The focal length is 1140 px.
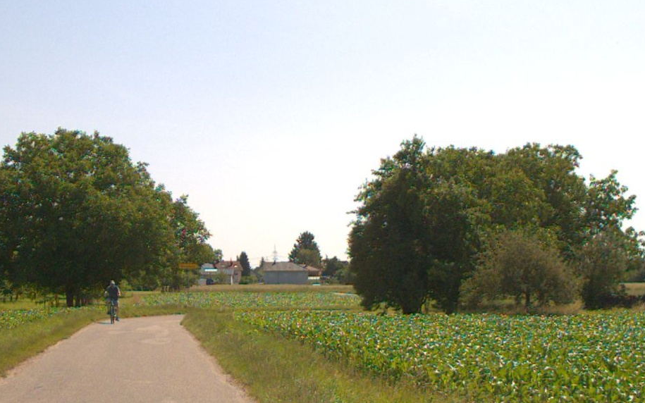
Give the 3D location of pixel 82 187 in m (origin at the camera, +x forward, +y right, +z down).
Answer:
(74.95, -15.93, -0.89)

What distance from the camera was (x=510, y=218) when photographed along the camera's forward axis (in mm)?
69641

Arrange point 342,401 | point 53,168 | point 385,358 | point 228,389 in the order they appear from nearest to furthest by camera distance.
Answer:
point 342,401
point 228,389
point 385,358
point 53,168

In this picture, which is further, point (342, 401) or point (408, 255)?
point (408, 255)

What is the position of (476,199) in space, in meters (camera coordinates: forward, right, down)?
(69.14, 9.08, -0.09)

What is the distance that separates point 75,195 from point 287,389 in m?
64.8

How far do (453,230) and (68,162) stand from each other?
27.8 m

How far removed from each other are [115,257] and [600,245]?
3318 cm

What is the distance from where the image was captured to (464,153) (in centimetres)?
7161

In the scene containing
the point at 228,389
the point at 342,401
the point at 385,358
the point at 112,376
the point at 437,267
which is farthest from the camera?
the point at 437,267

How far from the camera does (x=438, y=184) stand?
225ft

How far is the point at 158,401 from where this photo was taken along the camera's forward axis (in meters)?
13.8

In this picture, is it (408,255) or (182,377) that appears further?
(408,255)

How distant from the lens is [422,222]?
67.3 m

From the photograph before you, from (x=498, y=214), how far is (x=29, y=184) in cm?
3049

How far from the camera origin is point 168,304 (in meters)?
71.2

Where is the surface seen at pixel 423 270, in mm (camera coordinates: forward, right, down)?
(66474, 5789, 3843)

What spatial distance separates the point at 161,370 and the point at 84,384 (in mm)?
2915

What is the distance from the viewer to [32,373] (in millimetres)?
18649

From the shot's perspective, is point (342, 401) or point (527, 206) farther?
point (527, 206)

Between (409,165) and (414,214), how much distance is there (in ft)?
9.91

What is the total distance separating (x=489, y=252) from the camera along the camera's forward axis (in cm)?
6344

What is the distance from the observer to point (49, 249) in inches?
2971
